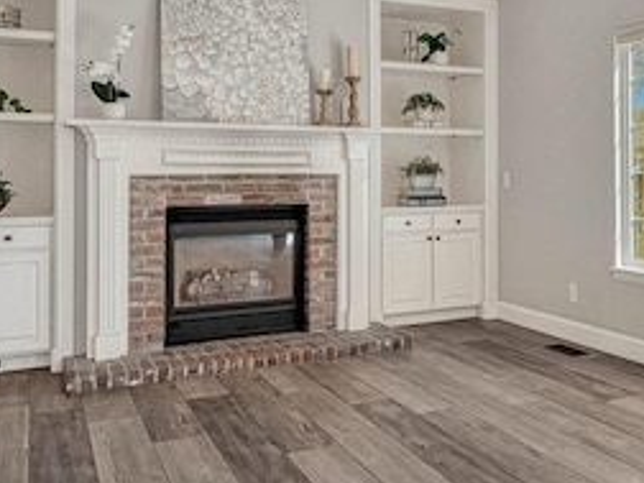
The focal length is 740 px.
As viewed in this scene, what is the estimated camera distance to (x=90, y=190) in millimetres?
4763

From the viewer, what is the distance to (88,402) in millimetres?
4268

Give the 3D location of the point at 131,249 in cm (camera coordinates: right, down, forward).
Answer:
(-112, 3, 488)

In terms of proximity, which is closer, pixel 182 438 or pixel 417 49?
pixel 182 438

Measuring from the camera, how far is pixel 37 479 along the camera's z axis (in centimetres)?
326

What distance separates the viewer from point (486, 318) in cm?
585

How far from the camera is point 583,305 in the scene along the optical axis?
16.0 feet

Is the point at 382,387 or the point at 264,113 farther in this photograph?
the point at 264,113

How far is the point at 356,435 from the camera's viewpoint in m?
3.49

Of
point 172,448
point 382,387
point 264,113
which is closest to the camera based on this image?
point 172,448

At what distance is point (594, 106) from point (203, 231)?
9.00 ft

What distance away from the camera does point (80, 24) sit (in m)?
4.82

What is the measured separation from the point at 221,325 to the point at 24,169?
1.61 meters

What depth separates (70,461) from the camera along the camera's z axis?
343 centimetres

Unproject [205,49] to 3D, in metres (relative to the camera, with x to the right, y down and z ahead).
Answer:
(-0.73, -1.28, 5.00)

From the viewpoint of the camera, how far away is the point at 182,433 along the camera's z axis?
3.68 m

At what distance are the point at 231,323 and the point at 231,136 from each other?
4.07ft

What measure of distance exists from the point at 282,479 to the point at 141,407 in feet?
4.24

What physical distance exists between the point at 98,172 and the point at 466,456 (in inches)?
111

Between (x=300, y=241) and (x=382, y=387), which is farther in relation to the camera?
(x=300, y=241)

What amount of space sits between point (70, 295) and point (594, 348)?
331cm

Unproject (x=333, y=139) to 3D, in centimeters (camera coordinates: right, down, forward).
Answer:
(11, -74, 528)

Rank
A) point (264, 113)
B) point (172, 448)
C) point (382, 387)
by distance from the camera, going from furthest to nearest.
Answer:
point (264, 113) → point (382, 387) → point (172, 448)
